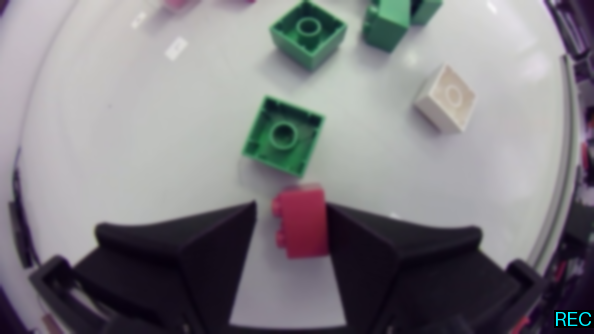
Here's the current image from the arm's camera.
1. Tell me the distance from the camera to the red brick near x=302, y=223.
8.7 centimeters.
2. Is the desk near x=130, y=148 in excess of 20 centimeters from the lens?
No.
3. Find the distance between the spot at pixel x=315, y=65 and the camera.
11.3 centimeters.
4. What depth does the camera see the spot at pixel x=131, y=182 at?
13.1 centimeters.
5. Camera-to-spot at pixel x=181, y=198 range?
12.5 centimeters.
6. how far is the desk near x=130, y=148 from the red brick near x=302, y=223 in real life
14.2 centimeters.
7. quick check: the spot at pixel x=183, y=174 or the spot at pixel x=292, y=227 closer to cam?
The spot at pixel x=292, y=227.
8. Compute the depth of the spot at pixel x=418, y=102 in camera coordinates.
10.7 centimeters.
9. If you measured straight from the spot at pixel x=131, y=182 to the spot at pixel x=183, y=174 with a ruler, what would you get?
5.5 centimeters.
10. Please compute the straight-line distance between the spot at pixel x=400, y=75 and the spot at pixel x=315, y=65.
5.8 centimeters.
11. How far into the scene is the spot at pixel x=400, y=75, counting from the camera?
11.7 centimeters.
